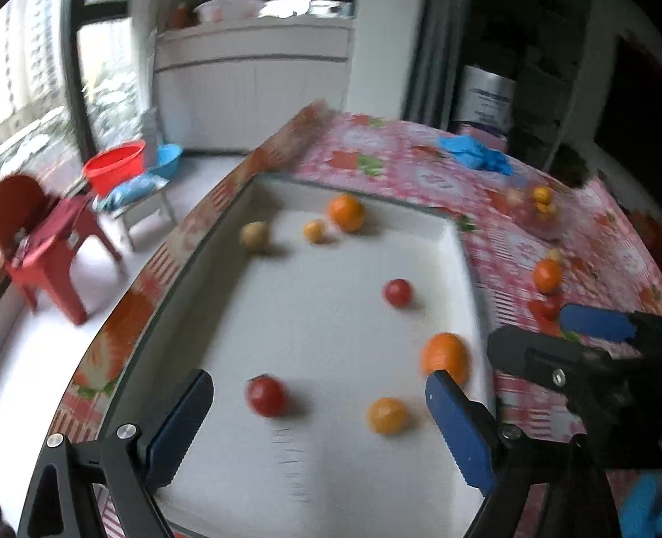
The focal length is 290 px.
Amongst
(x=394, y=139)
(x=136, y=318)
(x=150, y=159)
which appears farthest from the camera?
(x=150, y=159)

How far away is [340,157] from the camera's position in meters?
0.419

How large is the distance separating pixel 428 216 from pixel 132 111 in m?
1.886

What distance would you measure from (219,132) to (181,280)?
1610 millimetres

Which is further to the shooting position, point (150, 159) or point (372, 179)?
point (150, 159)

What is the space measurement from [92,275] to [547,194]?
142.2 centimetres

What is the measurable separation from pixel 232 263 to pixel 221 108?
60.28 inches

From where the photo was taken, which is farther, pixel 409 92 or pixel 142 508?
pixel 409 92

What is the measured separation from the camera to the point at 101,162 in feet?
3.394

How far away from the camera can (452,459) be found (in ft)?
0.453

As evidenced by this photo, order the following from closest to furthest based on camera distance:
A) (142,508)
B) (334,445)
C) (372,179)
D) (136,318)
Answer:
(142,508), (334,445), (136,318), (372,179)

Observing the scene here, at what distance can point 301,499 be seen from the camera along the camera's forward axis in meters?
0.116

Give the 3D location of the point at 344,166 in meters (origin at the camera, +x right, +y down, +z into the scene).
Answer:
(0.020, -0.150, 0.397)

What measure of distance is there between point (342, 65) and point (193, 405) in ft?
4.840

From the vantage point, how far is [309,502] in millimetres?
115

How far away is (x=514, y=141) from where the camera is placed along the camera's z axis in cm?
142.9

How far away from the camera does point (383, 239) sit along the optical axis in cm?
27.8

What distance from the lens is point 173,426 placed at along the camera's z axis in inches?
2.59

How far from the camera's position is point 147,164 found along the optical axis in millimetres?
1254

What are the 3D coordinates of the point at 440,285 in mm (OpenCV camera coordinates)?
(99, 13, 245)

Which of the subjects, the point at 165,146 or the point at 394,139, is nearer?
the point at 394,139

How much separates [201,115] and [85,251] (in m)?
0.988

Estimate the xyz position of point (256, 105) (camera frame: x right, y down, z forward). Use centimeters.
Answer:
(-39.0, -89.2, 132.8)
